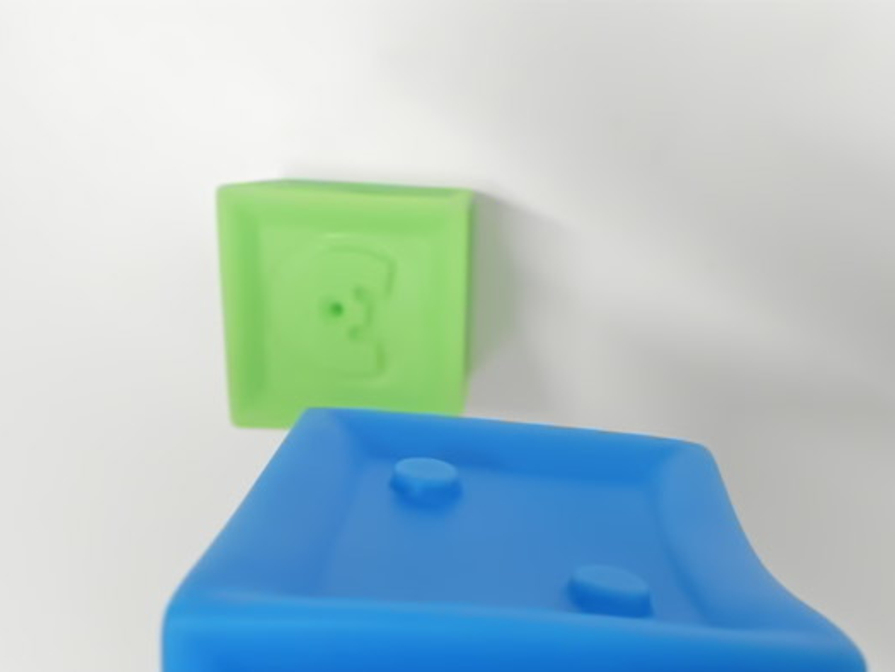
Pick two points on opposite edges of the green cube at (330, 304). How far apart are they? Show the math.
True span ≈ 5.5 cm
Edges: (224, 304), (466, 304)
Apparent span = 466 − 224 = 242 px
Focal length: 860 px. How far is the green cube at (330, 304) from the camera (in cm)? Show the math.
Depth = focal length × true span ÷ apparent span = 860 × 5.5 ÷ 242 = 19.5 cm
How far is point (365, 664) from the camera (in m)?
0.07
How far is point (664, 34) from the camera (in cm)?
22.8
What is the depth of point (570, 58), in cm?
22.9
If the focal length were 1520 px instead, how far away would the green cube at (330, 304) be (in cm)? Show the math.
Depth = focal length × true span ÷ apparent span = 1520 × 5.5 ÷ 242 = 34.5 cm
